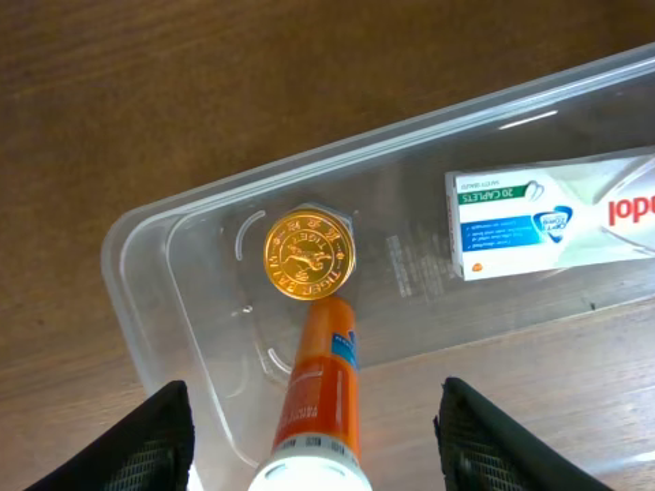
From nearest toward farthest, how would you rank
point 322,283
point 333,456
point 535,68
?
point 333,456
point 322,283
point 535,68

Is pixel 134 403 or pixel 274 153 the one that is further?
pixel 134 403

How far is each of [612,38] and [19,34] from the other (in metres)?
0.32

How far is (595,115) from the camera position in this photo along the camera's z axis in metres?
0.23

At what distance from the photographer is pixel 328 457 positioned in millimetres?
113

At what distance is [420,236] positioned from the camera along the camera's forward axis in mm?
244

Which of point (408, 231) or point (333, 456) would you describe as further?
point (408, 231)

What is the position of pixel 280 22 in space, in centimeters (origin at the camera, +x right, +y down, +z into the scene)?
(-2.5, -11.7, 23.2)

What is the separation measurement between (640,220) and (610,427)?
0.13 m

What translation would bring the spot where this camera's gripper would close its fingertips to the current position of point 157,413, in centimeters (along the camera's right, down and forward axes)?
(-2.7, -0.4, -1.8)

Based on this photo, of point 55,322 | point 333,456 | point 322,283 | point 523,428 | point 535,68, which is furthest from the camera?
point 55,322

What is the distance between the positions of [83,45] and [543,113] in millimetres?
250

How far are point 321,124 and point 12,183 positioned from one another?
183 millimetres

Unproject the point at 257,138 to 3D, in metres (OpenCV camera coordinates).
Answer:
(-0.038, -0.058, 0.242)

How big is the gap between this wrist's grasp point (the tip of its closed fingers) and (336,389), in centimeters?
5.3

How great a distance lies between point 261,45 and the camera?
0.768 feet

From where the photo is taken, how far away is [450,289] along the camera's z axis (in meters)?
0.25

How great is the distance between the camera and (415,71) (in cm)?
23.2

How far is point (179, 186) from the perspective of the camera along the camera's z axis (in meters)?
0.25

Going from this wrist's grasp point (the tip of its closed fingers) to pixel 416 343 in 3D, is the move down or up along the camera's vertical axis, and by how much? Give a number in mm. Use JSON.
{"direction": "down", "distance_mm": 22}

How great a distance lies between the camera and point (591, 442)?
259 mm

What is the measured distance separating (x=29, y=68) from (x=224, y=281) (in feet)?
0.53

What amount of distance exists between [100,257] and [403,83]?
0.20 m

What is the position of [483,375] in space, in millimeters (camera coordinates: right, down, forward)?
(90, 75, 255)

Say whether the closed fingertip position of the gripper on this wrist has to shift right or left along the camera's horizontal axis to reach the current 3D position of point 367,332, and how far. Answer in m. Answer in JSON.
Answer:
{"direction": "right", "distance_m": 0.026}

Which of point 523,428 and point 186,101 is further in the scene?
point 186,101

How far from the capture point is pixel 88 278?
25.9 cm
